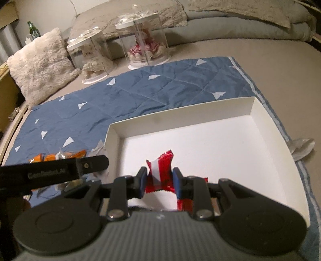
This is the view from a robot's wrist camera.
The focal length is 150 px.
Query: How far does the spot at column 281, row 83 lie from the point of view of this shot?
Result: 36.5 cm.
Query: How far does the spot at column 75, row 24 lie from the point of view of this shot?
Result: 65.9 cm.
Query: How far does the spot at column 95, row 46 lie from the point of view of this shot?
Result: 53.9 cm.
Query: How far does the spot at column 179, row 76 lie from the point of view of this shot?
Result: 44.6 cm.
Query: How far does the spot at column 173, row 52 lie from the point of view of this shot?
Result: 63.9 cm.
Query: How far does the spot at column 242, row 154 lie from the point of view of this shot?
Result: 25.6 cm.
